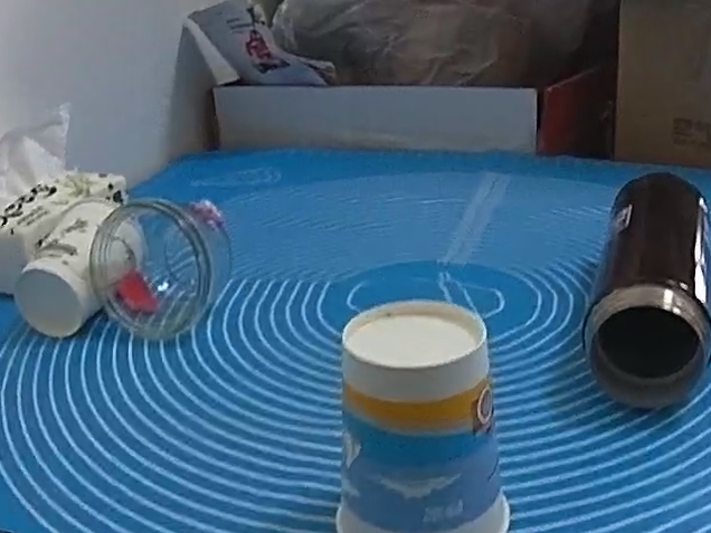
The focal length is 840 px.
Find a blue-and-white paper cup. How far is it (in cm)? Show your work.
Location: (423, 447)
Opposite edges: (342, 438), (496, 438)
Apparent size = 496 - 342 = 154 px
True size ≈ 5.6 cm
Distance from the camera = focal length · true size / apparent size = 840 · 5.6 / 154 = 30.5 cm
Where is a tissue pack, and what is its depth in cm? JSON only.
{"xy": [20, 229], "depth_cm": 51.5}
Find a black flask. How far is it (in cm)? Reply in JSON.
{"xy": [652, 296], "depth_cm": 37.9}
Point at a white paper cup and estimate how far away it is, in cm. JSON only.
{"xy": [65, 279], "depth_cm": 45.6}
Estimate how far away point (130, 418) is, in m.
0.40
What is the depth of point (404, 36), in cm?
82.8
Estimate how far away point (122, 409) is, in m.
0.41
